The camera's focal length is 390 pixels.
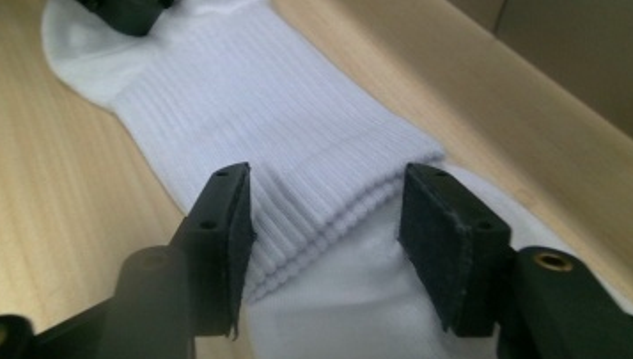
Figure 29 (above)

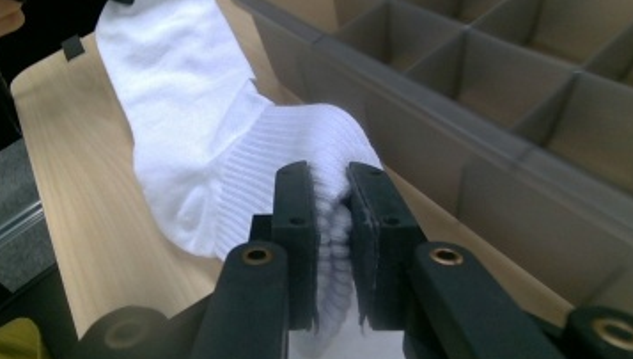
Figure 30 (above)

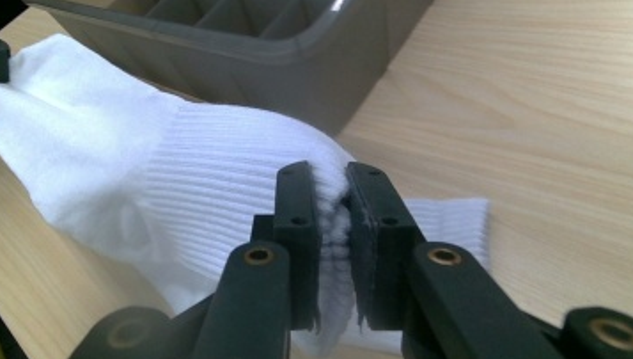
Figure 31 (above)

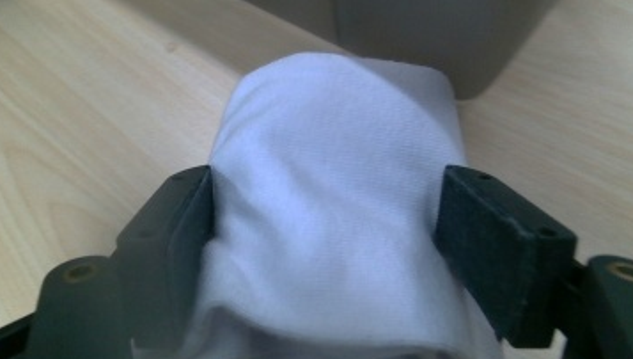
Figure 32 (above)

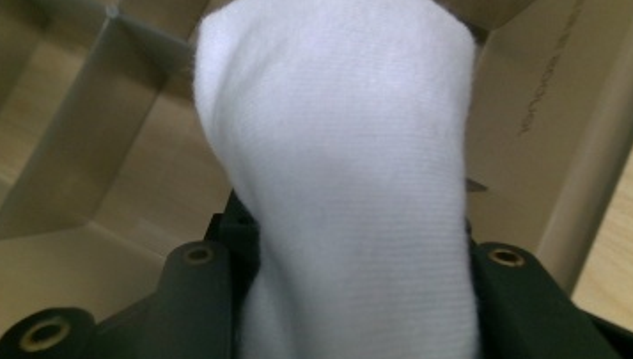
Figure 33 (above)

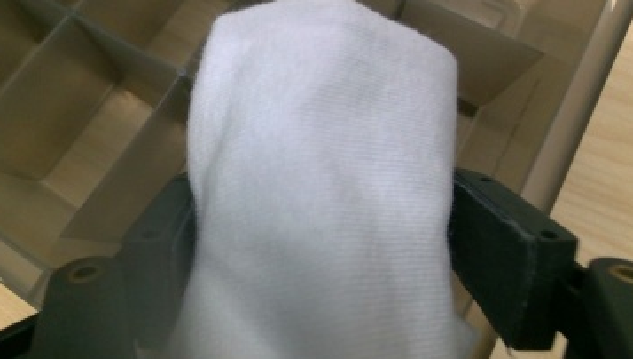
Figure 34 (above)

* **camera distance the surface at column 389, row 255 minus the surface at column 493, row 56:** -0.091 m
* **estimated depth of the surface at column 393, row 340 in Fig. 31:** 0.164 m
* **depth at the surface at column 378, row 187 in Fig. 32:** 0.092 m
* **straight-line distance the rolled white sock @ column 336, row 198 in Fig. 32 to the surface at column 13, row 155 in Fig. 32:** 0.150 m
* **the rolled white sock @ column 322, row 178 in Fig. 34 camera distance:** 0.070 m
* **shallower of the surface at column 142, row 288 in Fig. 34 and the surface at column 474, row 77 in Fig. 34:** The surface at column 142, row 288 in Fig. 34
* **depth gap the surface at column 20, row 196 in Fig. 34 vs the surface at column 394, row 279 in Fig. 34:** 0.077 m
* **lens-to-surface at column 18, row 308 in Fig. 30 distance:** 0.372 m
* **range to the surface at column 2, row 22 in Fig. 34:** 0.182 m
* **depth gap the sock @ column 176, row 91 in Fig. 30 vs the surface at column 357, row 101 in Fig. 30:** 0.030 m
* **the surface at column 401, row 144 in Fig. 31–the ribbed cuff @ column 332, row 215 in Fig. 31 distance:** 0.128 m
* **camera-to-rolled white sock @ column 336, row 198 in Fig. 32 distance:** 0.089 m
